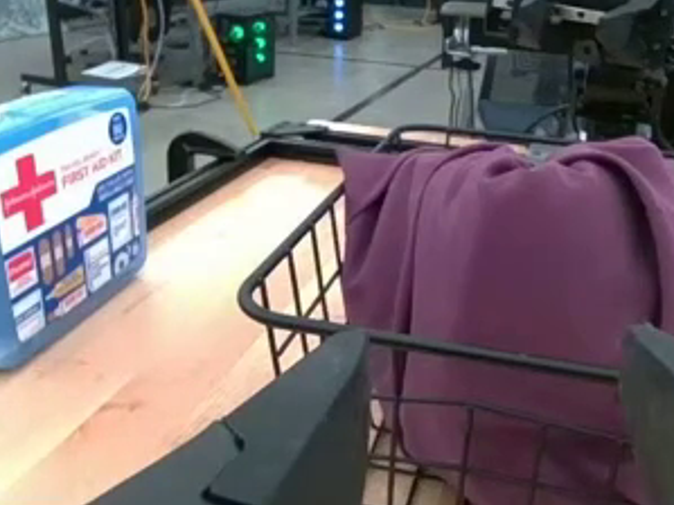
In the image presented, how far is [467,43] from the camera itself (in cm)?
115.1

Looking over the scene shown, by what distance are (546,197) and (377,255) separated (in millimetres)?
108

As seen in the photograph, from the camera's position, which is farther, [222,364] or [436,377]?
[222,364]

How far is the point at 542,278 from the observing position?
235 millimetres

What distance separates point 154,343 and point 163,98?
4.29m

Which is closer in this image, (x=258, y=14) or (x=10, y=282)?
(x=10, y=282)

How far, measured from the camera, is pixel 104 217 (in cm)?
49.3

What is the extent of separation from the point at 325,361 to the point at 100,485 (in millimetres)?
299

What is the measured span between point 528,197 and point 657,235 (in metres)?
0.04

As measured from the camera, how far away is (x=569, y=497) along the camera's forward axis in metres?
0.26

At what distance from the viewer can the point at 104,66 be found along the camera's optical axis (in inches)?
182.56

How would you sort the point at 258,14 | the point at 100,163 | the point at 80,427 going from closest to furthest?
the point at 80,427 < the point at 100,163 < the point at 258,14

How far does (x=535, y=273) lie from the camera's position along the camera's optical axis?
0.24 meters

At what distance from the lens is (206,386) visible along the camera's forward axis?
1.403 ft

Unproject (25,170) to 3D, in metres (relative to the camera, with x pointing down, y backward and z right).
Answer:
(-0.045, -0.415, -0.166)

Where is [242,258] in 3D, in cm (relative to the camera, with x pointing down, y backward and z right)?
(0.4, -58.4, -7.1)

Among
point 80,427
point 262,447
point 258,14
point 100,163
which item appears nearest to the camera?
point 262,447

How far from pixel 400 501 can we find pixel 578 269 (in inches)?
6.40

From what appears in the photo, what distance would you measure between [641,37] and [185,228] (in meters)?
0.39

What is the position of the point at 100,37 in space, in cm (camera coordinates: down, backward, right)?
(-143.2, -500.5, -154.6)

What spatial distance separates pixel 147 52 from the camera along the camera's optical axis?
471.9 centimetres

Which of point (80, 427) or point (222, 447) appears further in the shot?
point (80, 427)

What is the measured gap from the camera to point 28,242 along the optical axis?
42.5 centimetres
